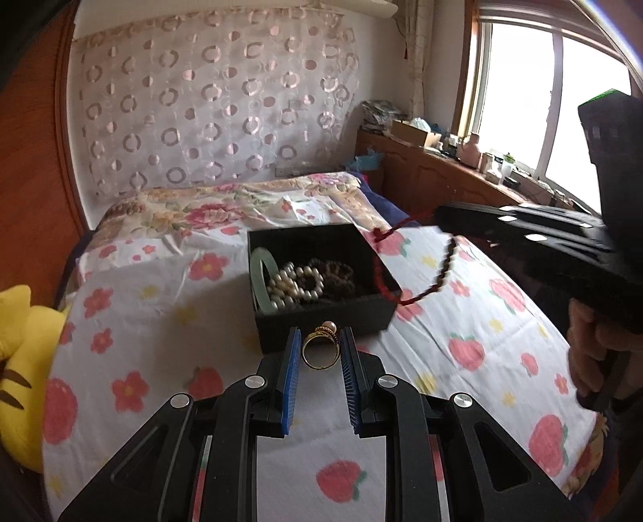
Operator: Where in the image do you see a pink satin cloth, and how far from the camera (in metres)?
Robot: I'd need a view that shows the pink satin cloth, and this one doesn't.
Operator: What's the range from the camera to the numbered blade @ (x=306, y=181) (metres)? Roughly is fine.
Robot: The camera can't see the numbered blade from here.
Operator: What's the camera depth reading for the bed @ (x=161, y=301) (metres)? Roughly is fine.
Robot: About 0.24 meters.
